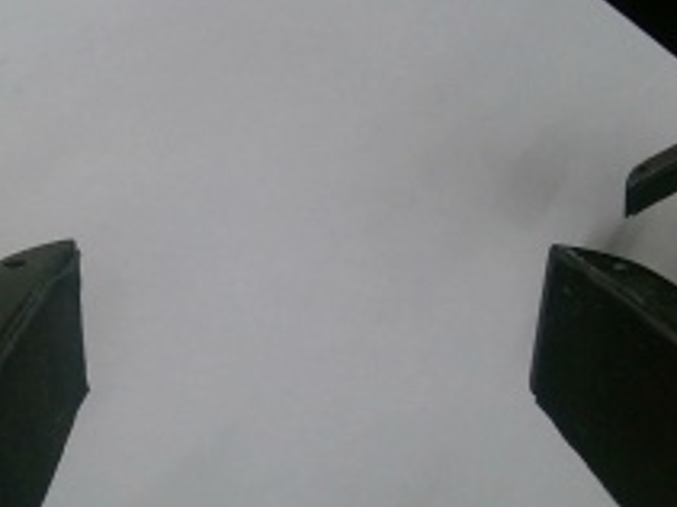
Question: depth from camera for the spot at <322, 251>
Answer in cm. No need to be exact.
Answer: about 29 cm

Question: How far is the spot at <444, 418> from where the picture was taken in cm? No need to be exact.
Answer: about 27 cm

Question: What's the depth of the spot at <11, 4> in this frame in cm? No need to be exact.
Answer: about 28 cm

Question: Is the spot at <495, 17> nearer than 85 cm to the camera or not? Return a boolean.
Answer: true

Question: For this image, determine the depth of the spot at <133, 113>. Answer in cm. No need to be exact.
Answer: about 28 cm

Question: Are the camera and the spot at <569, 466> separated by more than 21 cm? Return a boolean.
Answer: true

Question: Depth to the spot at <553, 17>, please. Answer in cm. No need to be exact.
Answer: about 49 cm

